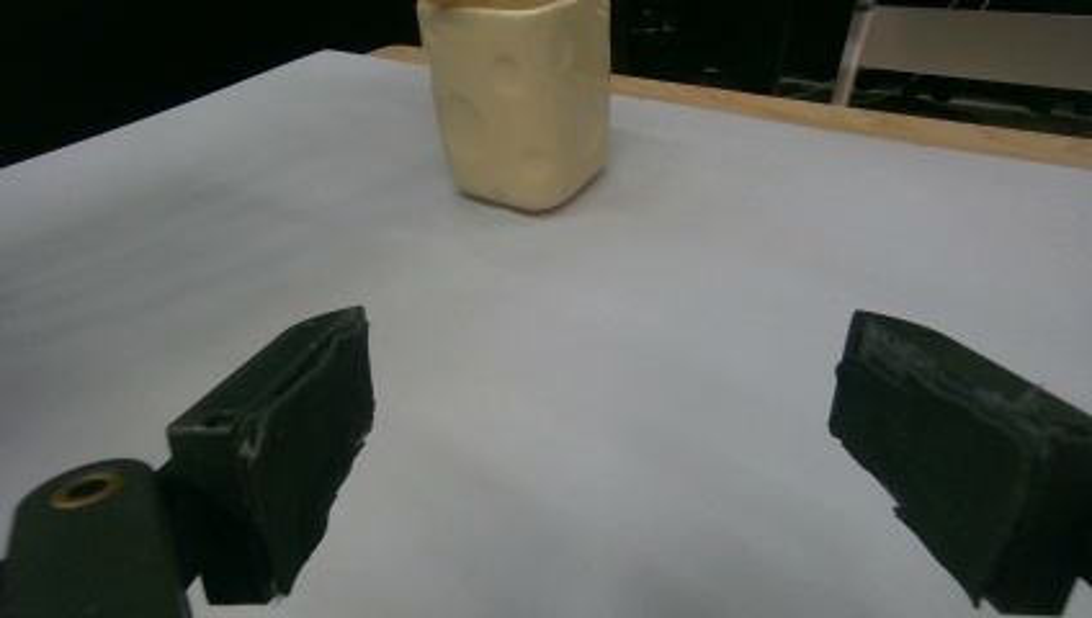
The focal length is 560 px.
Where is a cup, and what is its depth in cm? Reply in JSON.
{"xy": [516, 52], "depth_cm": 26.2}
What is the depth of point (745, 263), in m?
0.276
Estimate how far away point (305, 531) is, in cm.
7.1
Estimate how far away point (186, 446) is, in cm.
6.1
